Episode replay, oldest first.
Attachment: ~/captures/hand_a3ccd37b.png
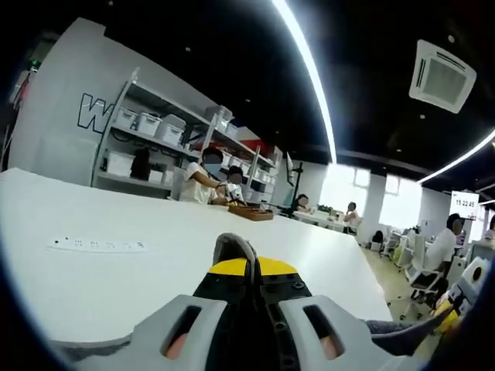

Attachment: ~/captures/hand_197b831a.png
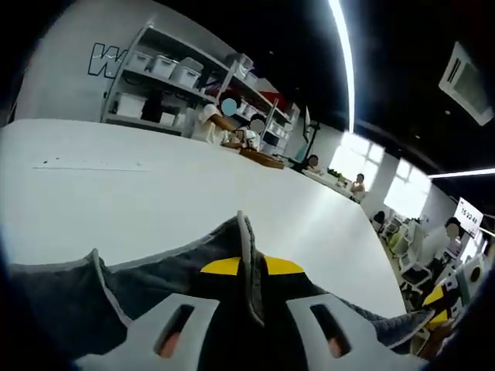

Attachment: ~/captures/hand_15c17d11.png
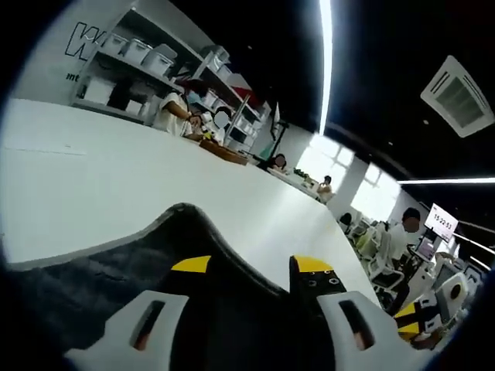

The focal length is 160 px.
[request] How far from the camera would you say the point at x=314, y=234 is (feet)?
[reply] 1.4 ft
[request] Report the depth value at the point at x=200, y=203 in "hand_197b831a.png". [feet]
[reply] 0.9 ft
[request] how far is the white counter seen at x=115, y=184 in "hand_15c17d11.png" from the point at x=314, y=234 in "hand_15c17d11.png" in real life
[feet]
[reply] 1.6 ft
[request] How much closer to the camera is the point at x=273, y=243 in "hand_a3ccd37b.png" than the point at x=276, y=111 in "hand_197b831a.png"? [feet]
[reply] 8.8 ft
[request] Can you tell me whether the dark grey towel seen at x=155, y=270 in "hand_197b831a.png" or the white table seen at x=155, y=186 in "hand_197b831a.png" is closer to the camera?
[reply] the dark grey towel
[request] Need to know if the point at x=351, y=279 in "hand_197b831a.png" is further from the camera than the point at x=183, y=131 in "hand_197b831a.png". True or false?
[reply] false
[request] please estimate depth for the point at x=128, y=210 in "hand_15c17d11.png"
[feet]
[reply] 0.5 ft
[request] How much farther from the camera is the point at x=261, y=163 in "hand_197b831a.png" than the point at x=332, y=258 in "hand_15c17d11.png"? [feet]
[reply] 2.5 ft
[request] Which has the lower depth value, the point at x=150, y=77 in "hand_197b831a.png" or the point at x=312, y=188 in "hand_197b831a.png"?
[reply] the point at x=312, y=188 in "hand_197b831a.png"
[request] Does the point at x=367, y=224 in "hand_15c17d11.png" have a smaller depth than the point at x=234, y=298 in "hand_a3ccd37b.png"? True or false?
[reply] false
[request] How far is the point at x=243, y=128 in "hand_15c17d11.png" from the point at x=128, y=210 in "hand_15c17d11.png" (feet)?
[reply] 12.3 ft
